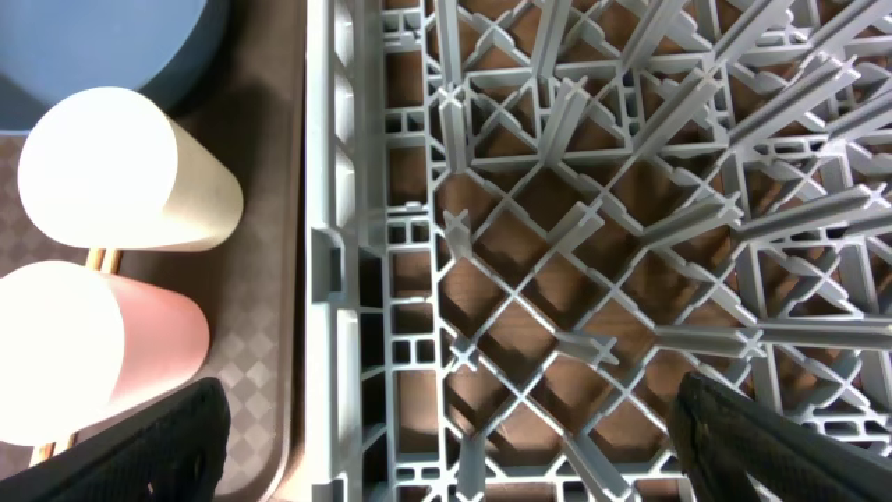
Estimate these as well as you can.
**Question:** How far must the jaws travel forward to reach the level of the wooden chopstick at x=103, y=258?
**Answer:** Still 17.9 cm.

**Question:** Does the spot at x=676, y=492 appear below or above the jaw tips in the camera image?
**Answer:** The spot at x=676, y=492 appears below the jaw tips in the camera image.

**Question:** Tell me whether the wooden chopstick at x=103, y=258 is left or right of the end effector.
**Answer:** Confirmed: left.

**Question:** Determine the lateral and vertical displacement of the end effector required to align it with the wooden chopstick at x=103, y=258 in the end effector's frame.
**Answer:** Move 21.2 cm left and 5.1 cm down.

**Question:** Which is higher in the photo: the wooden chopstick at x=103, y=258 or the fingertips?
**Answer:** The wooden chopstick at x=103, y=258 is higher in the photo.

